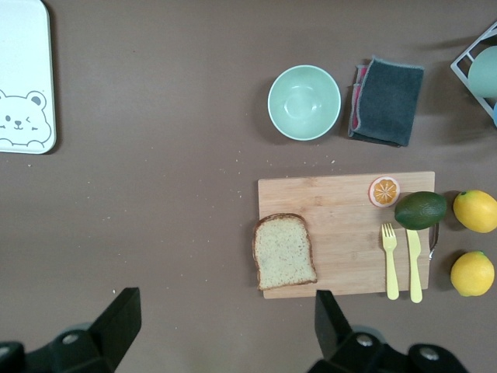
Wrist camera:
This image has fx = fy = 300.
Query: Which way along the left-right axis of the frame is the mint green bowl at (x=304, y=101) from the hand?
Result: right
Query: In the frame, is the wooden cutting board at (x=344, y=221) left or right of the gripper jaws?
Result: right
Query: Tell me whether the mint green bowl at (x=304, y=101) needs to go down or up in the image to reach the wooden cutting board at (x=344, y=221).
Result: down
